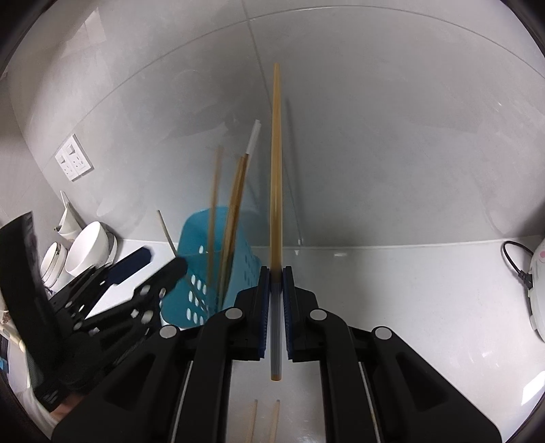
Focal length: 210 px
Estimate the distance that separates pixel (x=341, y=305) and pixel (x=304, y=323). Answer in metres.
0.233 m
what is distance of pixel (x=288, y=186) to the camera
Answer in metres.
0.269 m
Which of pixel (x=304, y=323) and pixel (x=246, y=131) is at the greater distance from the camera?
Pixel (x=246, y=131)
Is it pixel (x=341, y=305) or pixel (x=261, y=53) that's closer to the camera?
Pixel (x=261, y=53)
